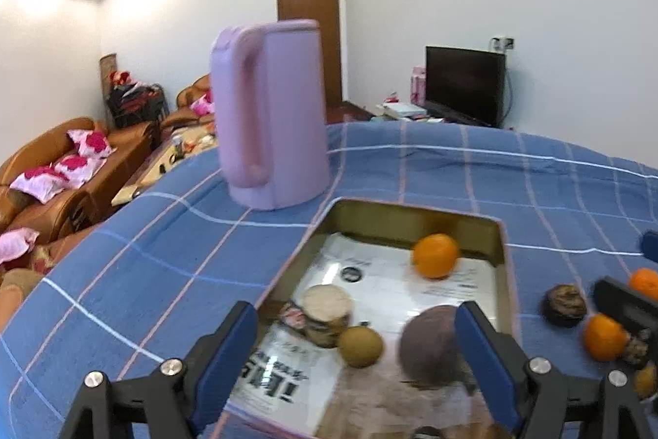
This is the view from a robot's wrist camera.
If I poke the left side of the orange seen at x=435, y=256, as seen in the image, does it move closer to the tall pink kettle?
A. yes B. no

B

Which side of the orange seen at x=435, y=256, right or left in the camera view, faces away from the tall pink kettle?
A. left B. right

B

Suppose the photo is turned upside down. Does the small brownish-green round fruit seen at x=361, y=347 end up nearer the bottom than the tall pink kettle?
A. no B. yes

A

If the two were slid sideways, each keeping its distance from the camera, until they overlapped in the picture, which of the small brownish-green round fruit seen at x=361, y=347 or the tall pink kettle would be partly hidden?
A. the tall pink kettle B. the small brownish-green round fruit

A

